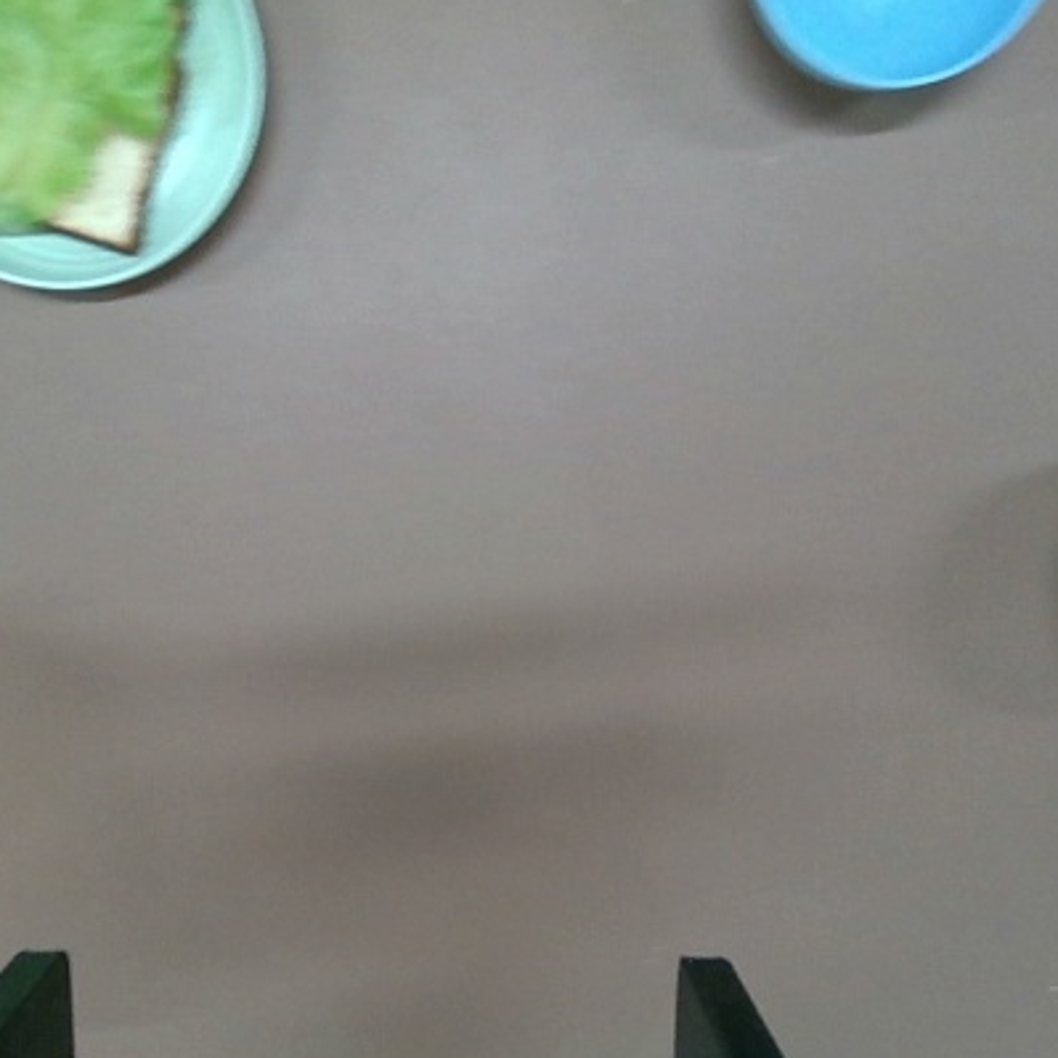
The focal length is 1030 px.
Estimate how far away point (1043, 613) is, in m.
0.546
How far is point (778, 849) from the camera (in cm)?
57.4
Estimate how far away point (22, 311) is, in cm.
53.0
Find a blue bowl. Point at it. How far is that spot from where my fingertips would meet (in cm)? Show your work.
Where the fingertips would meet: at (378, 980), depth ≈ 16.4 cm
Blue bowl: at (873, 17), depth ≈ 48.6 cm
Ahead = object depth - fingertip depth = 48.6 - 16.4 = 32.2 cm
Right of the fingertips ≈ 21.6 cm
Down from the fingertips ≈ -33.6 cm
Straight-line distance = √(ahead² + right² + down²) = √(32.2² + 21.6² + (-33.6)²) = 51.3 cm
